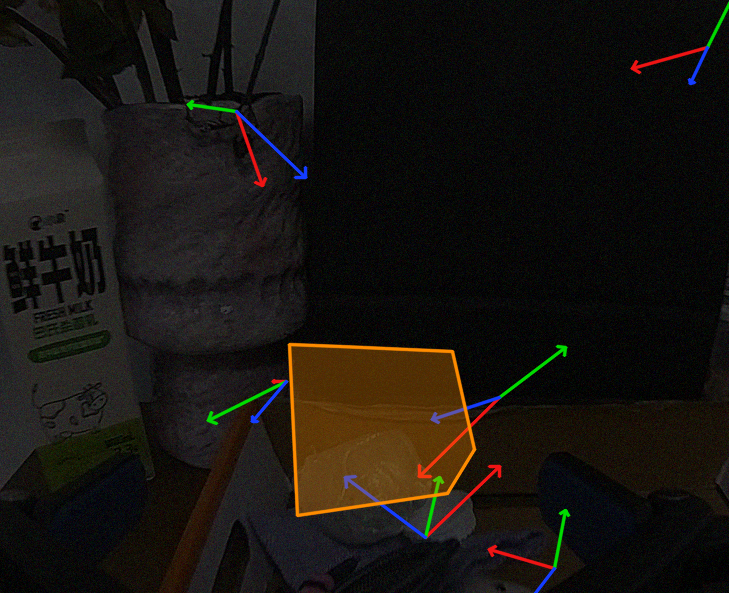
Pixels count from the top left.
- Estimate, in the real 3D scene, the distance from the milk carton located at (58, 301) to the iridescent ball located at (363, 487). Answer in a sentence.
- The 3D distance between the milk carton located at (58, 301) and the iridescent ball located at (363, 487) comes to 0.195m.
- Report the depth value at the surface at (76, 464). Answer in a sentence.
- Looking through the camera, the surface at (76, 464) is about 0.345m away.
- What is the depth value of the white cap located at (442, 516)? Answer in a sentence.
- The distance from the camera to the white cap located at (442, 516) comes out to 0.310m.
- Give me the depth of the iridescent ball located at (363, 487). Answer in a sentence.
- Relative to the camera, the iridescent ball located at (363, 487) sits at a depth of 0.296m.
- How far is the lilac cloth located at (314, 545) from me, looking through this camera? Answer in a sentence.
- From the viewpoint of this photo, the lilac cloth located at (314, 545) is 0.289m away.
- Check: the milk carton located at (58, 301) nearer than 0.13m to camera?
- no
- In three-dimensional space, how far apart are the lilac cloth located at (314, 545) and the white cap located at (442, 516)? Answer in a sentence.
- Measured point to point, the lilac cloth located at (314, 545) and the white cap located at (442, 516) are 0.069m apart.
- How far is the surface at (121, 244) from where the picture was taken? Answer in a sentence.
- Relative to the camera, the surface at (121, 244) sits at a depth of 0.343m.
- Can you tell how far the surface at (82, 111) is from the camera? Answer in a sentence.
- The surface at (82, 111) sits 0.431m from the camera.
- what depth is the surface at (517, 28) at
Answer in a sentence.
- The surface at (517, 28) has a depth from the camera of 0.305m.
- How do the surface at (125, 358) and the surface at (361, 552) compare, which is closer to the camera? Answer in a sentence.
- Between the surface at (125, 358) and the surface at (361, 552), the one closer to the camera is the surface at (361, 552).
